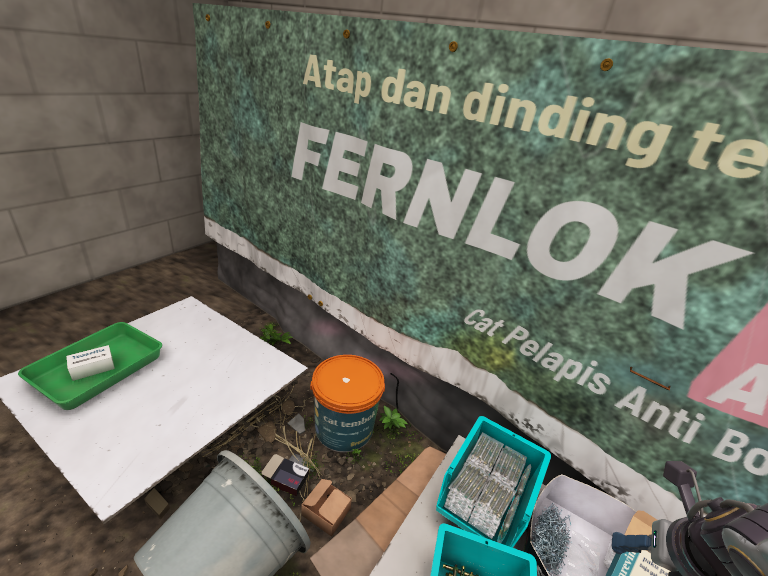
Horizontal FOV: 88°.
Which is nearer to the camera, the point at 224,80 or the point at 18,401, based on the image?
the point at 18,401

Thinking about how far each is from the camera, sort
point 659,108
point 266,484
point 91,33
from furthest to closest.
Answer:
point 91,33
point 266,484
point 659,108

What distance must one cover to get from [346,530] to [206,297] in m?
1.337

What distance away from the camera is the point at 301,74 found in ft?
3.911

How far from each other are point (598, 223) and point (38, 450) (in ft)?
5.213

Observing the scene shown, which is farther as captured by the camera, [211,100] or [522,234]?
[211,100]

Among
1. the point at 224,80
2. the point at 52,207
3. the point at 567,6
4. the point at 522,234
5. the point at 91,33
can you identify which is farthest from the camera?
the point at 52,207

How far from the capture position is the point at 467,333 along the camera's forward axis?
43.67 inches

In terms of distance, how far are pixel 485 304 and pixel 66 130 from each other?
1.755 meters

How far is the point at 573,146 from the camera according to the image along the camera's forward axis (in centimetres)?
82.5

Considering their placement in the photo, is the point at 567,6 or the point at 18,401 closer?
the point at 18,401

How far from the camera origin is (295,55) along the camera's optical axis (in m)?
1.187

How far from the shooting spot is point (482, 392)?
1144 millimetres

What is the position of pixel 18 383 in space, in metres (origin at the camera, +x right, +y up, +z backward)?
(-0.994, -0.260, -1.074)

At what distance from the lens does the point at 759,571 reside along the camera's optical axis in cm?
30.5

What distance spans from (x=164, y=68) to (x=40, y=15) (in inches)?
17.74

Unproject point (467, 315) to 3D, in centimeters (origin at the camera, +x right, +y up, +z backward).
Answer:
(23.1, -7.6, -109.2)

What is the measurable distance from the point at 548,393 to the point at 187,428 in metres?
0.931

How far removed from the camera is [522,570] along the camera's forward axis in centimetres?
75.0

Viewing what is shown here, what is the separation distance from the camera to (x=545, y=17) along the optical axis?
4.053ft

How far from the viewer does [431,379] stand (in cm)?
129.8

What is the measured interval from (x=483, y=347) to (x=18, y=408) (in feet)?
4.004

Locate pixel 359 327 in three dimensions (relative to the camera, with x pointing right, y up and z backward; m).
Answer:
(-0.085, -0.137, -1.366)
